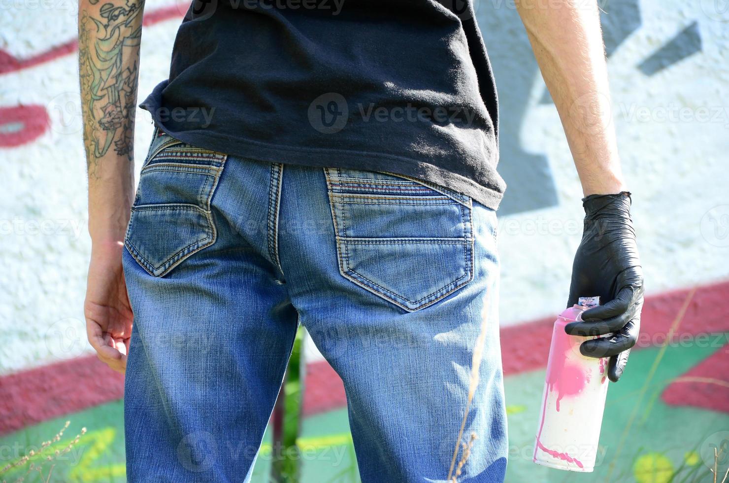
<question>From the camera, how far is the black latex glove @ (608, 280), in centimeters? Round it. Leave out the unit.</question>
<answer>111</answer>
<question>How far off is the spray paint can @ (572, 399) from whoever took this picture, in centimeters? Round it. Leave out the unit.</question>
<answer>114</answer>
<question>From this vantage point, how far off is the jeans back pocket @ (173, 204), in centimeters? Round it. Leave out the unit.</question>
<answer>100</answer>
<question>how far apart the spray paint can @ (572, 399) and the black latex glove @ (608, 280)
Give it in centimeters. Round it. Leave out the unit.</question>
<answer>15</answer>
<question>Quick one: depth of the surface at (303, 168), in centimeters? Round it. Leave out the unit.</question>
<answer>98</answer>
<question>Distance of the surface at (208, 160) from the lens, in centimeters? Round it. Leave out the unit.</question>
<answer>99</answer>
